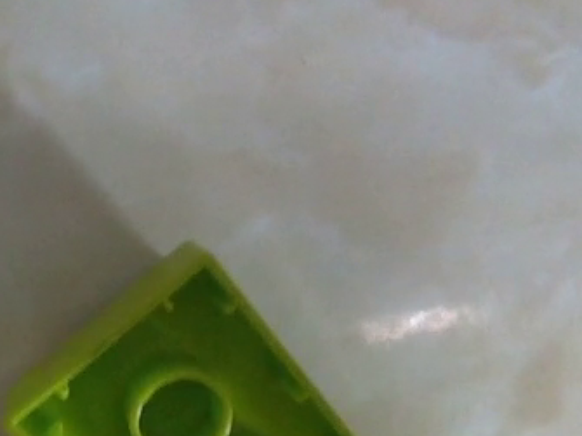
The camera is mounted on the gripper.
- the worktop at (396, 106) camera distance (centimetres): 10.1
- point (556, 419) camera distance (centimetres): 12.1
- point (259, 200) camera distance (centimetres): 9.6
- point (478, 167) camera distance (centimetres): 10.8
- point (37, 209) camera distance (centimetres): 8.5
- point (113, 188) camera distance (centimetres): 8.8
